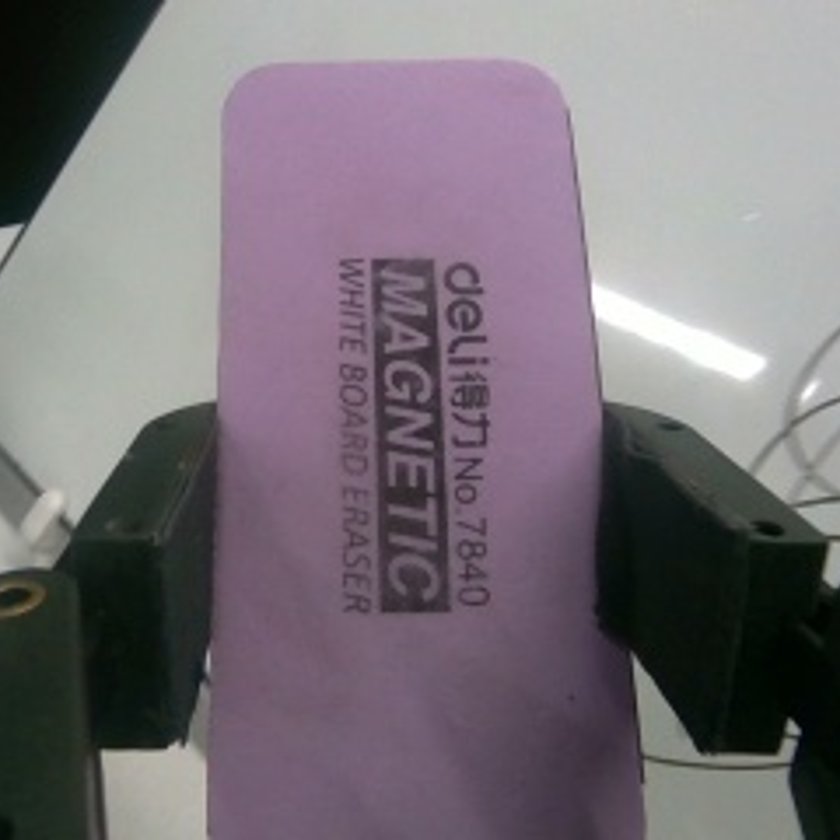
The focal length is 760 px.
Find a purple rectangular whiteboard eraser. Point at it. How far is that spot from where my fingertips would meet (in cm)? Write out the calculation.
Where the fingertips would meet: pixel (401, 463), depth ≈ 11.2 cm
Purple rectangular whiteboard eraser: pixel (421, 719), depth ≈ 8.6 cm
Forward = object depth − fingertip depth = 8.6 − 11.2 = -2.6 cm
Right of the fingertips ≈ 0.0 cm
Down from the fingertips ≈ 2.8 cm
Total distance = √(forward² + right² + down²) = √((-2.6)² + 0.0² + 2.8²) = 3.8 cm
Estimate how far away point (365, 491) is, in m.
0.091
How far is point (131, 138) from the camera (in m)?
0.338
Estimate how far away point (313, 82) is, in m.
0.102
